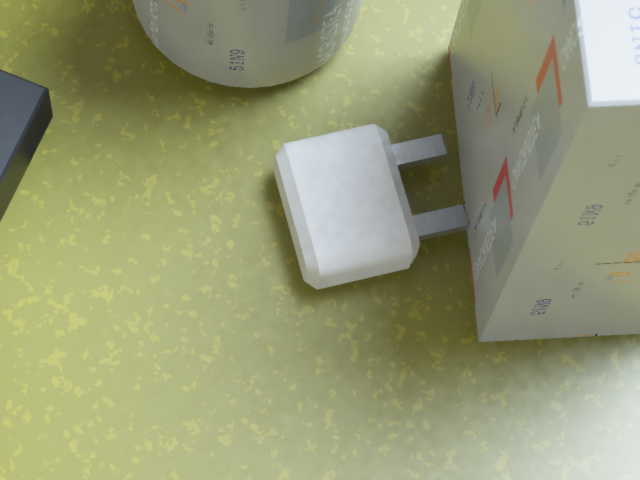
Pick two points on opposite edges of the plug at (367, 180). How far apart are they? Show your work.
Physical size ≈ 4.1 cm
Edge pixels: (355, 128), (389, 272)
Size in pixels = √((389 − 355)² + (272 − 128)²) = 148 px
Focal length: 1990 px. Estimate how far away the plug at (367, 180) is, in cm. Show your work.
Depth = focal length × physical size / size in pixels = 1990 × 4.1 / 148 = 55.1 cm
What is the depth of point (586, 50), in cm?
40.5
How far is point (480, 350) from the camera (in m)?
0.55
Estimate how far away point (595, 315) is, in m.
0.54
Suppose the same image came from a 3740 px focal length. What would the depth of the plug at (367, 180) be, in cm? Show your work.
Depth = focal length × physical size / size in pixels = 3740 × 4.1 / 148 = 103.6 cm
